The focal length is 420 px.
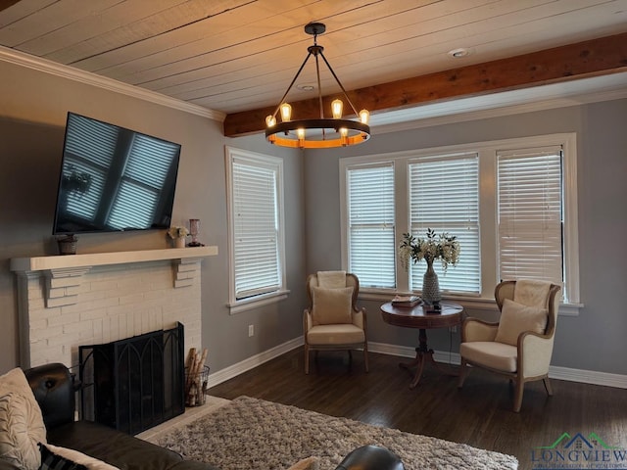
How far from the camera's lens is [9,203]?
260 centimetres

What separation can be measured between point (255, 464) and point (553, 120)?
3876 mm

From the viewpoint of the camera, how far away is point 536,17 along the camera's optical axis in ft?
7.58

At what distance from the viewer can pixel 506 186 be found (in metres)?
4.26

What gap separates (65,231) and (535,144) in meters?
4.04

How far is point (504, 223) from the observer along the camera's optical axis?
14.1 feet

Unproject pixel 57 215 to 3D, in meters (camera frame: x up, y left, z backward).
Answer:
(0.12, 1.56, -2.57)

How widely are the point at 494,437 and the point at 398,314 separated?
1309mm

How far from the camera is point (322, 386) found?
3.96 meters

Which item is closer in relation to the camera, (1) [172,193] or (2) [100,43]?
(2) [100,43]

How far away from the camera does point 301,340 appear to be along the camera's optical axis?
17.6 feet

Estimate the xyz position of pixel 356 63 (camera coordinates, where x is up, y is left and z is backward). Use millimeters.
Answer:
(1179, -292, -2906)

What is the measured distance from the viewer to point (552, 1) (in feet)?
7.02

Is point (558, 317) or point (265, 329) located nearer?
point (558, 317)

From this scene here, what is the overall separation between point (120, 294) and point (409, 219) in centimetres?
306

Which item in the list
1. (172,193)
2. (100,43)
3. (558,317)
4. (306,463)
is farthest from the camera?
(558,317)

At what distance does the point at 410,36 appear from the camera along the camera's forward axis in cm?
252

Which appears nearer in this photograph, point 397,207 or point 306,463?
point 306,463

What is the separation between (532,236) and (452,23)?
2538 mm

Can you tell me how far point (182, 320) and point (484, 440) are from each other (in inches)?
99.4

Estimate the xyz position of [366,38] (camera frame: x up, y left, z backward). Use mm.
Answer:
(1170, -318, -2525)

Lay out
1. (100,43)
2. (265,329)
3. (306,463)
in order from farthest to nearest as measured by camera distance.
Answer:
1. (265,329)
2. (100,43)
3. (306,463)

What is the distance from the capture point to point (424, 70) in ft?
10.1
